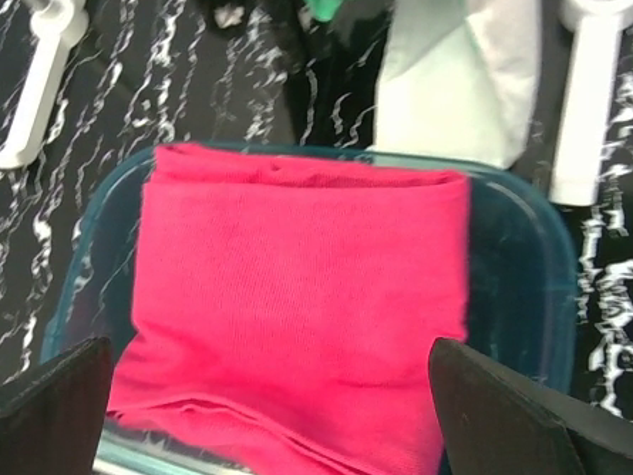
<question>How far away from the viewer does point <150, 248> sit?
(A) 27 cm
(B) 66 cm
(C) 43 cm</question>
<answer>C</answer>
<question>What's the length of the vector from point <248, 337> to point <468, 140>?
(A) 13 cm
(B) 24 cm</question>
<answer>B</answer>
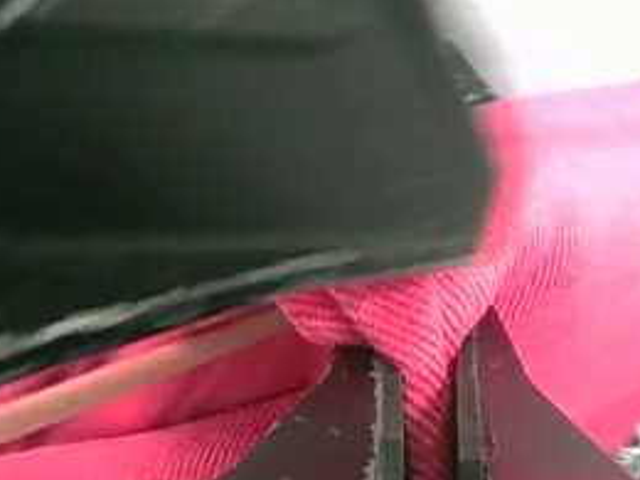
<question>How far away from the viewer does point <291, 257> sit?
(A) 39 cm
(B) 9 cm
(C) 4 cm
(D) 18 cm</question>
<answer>B</answer>
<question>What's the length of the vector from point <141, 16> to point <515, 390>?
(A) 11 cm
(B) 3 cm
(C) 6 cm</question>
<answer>C</answer>
